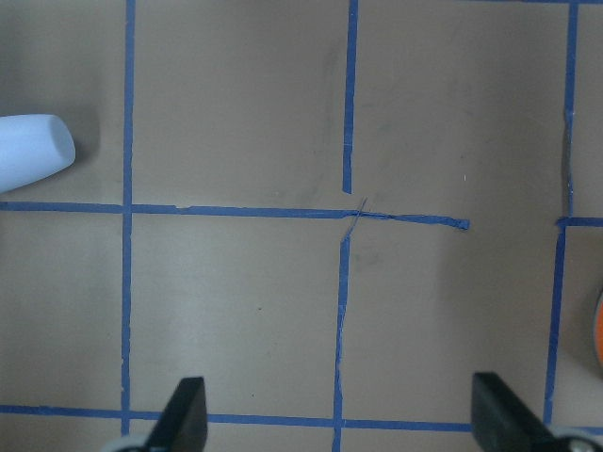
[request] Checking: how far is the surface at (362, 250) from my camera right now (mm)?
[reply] 488
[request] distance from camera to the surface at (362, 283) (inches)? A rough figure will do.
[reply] 19
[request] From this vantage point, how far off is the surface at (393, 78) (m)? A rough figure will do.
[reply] 0.48
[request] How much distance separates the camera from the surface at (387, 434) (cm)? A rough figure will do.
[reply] 50
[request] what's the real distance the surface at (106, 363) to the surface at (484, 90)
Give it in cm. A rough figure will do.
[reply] 52
